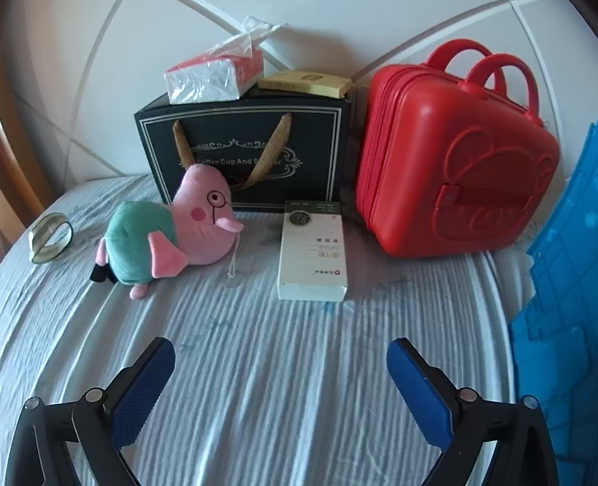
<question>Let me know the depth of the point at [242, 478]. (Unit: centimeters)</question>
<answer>Maybe 15.8 centimeters.</answer>
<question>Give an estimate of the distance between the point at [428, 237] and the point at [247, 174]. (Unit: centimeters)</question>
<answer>That's roughly 24.6 centimeters.</answer>
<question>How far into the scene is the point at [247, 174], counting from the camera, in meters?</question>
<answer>The depth is 0.339 meters.</answer>
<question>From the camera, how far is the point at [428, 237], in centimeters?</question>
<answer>I'd say 28.5 centimeters.</answer>
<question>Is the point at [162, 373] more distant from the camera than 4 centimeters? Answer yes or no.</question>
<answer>Yes.</answer>
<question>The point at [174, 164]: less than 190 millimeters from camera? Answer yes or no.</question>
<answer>No.</answer>
